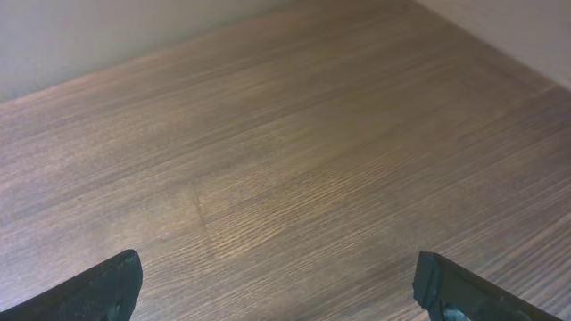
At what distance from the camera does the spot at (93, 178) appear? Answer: ~34.4 centimetres.
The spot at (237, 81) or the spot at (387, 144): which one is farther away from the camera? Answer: The spot at (237, 81).
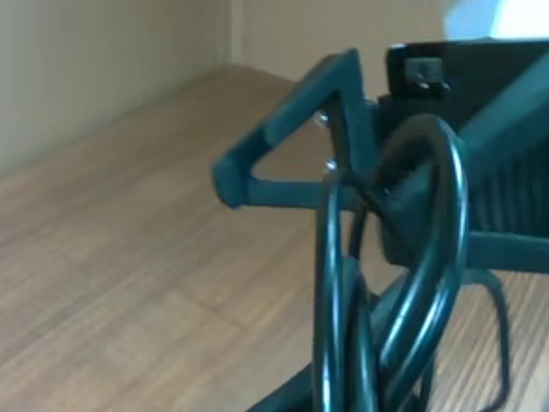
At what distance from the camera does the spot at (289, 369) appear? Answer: ~51.9 centimetres.
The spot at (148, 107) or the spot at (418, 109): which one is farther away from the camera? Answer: The spot at (148, 107).
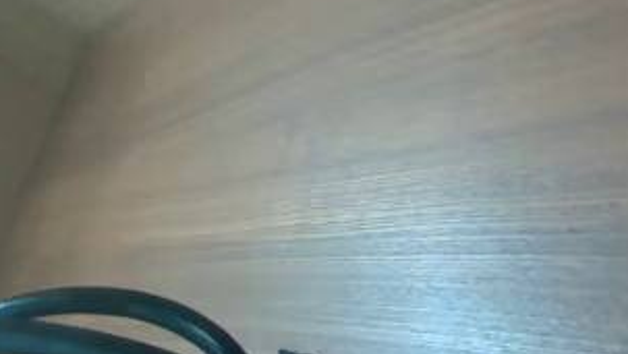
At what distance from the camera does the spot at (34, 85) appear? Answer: ~102.1 centimetres.
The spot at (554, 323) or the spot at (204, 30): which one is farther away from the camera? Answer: The spot at (204, 30).
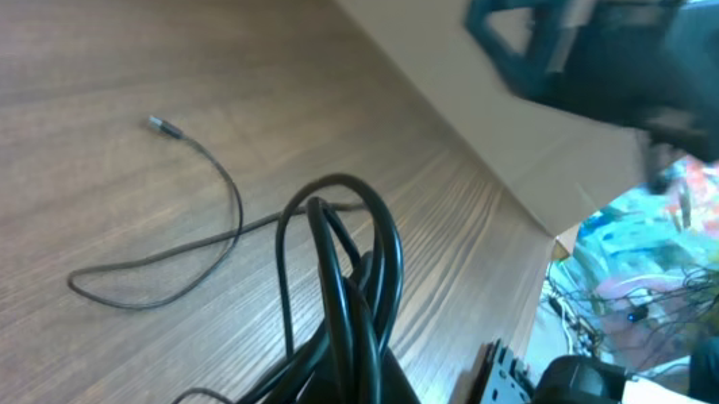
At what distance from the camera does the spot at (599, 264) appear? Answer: ~225.8 centimetres.
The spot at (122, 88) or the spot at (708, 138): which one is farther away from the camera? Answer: The spot at (122, 88).
